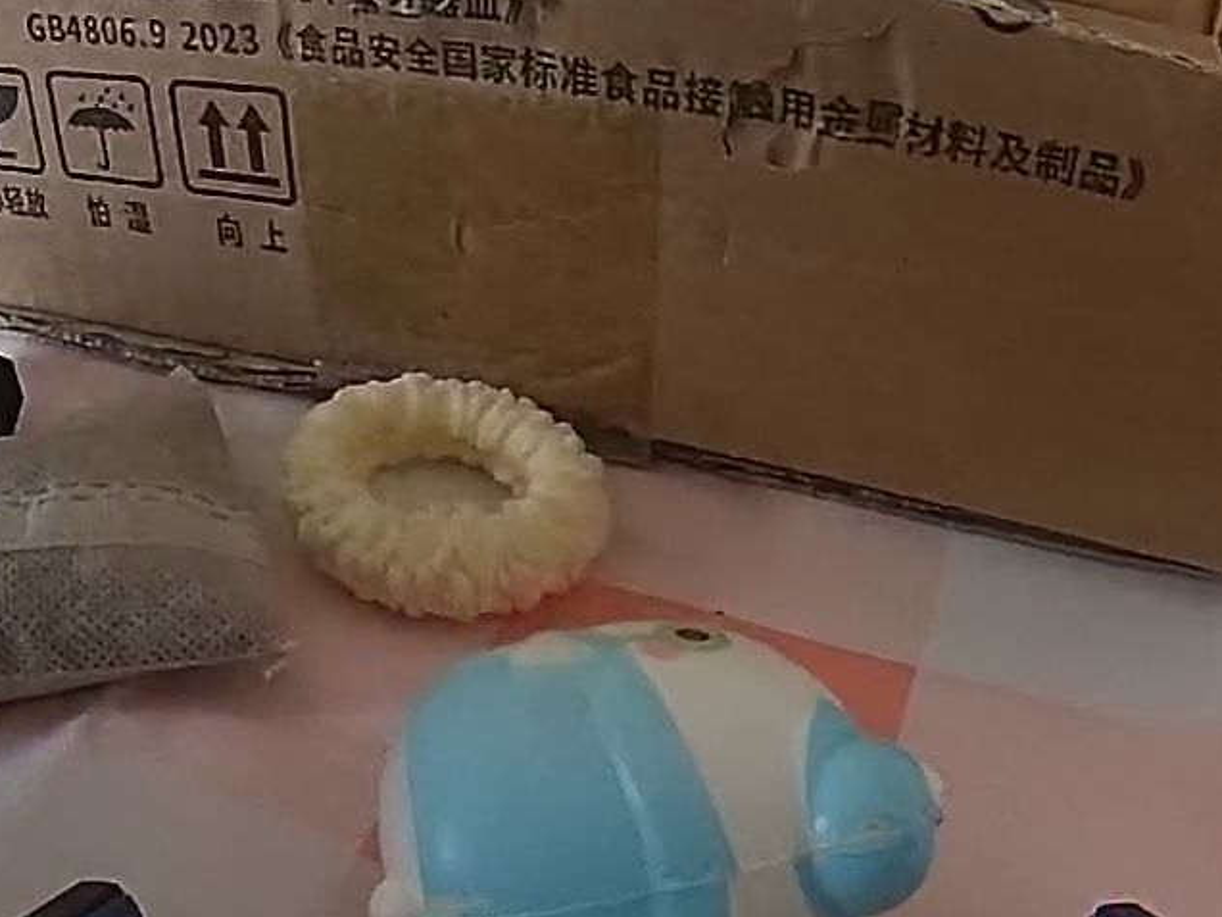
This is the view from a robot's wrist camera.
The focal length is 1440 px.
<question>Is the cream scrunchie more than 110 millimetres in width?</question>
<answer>no</answer>
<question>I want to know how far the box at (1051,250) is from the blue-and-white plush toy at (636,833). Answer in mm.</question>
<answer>98 millimetres</answer>
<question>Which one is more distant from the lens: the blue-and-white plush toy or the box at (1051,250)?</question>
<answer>the box</answer>
